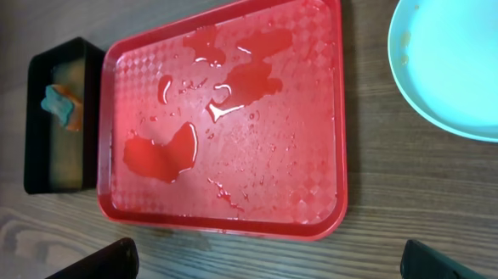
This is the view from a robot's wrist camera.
Query: Quick one: is the plate at 476,69 leftward of the tool tip? Yes or no?
Result: no
